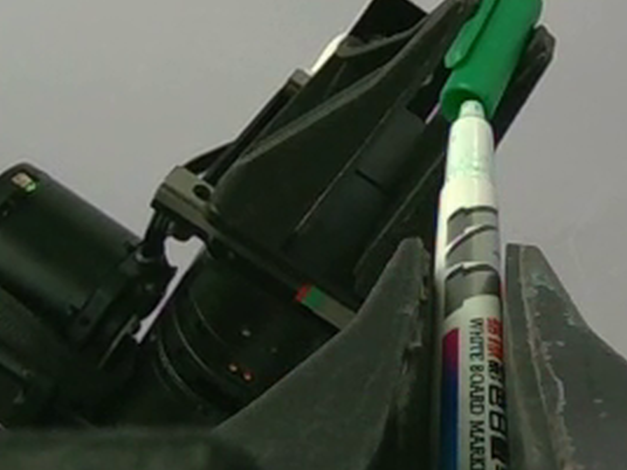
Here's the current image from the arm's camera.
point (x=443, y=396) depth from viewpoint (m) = 0.114
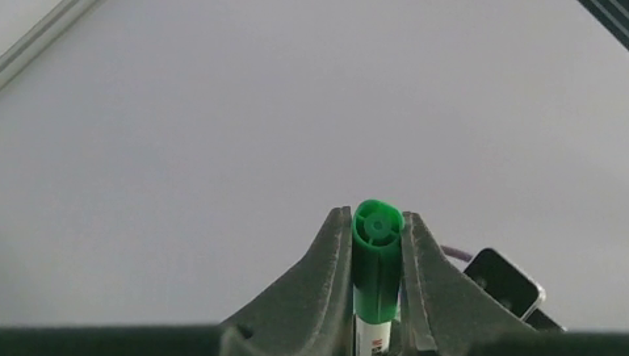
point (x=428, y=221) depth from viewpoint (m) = 0.819
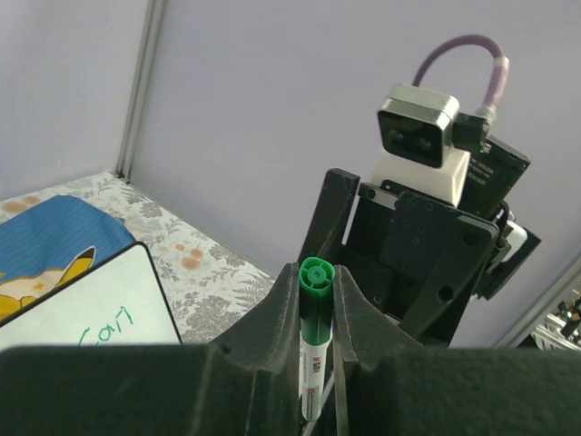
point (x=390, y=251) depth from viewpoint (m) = 0.231
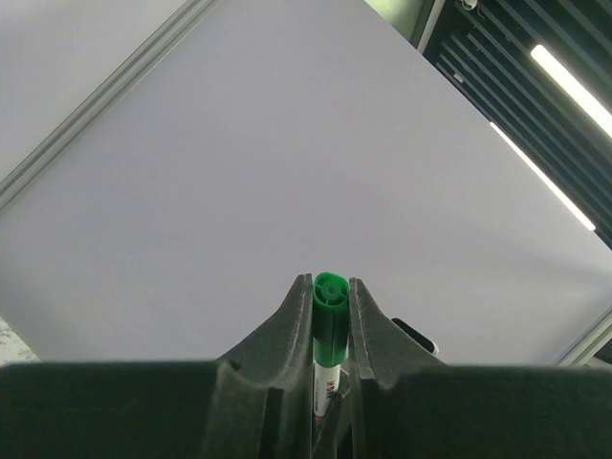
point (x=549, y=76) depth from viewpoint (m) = 2.360
